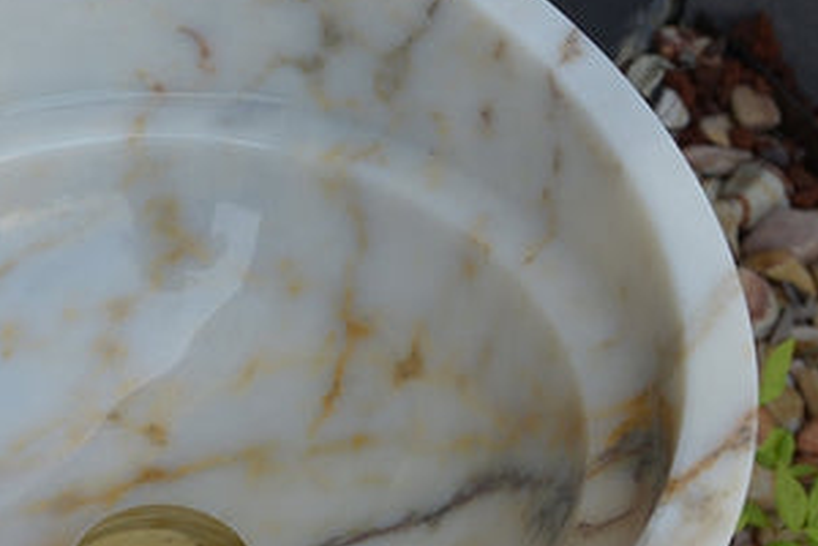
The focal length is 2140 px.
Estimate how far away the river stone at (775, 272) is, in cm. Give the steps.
Edges: (742, 265), (816, 291)
True size ≈ 8.3 cm
Apparent size = √((816 − 742)² + (291 − 265)²) = 78 px
Distance = focal length × true size / apparent size = 2140 × 8.3 / 78 = 227.7 cm
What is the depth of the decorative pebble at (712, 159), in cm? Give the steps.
Edges: (684, 154), (749, 154)
True size ≈ 7.3 cm
Apparent size = 749 − 684 = 65 px
Distance = focal length × true size / apparent size = 2140 × 7.3 / 65 = 240.3 cm
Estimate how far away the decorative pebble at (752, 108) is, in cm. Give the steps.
Edges: (730, 109), (779, 109)
True size ≈ 5.7 cm
Apparent size = 779 − 730 = 49 px
Distance = focal length × true size / apparent size = 2140 × 5.7 / 49 = 248.9 cm
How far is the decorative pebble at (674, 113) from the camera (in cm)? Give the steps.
Edges: (661, 91), (686, 128)
True size ≈ 5.1 cm
Apparent size = √((686 − 661)² + (128 − 91)²) = 45 px
Distance = focal length × true size / apparent size = 2140 × 5.1 / 45 = 242.5 cm
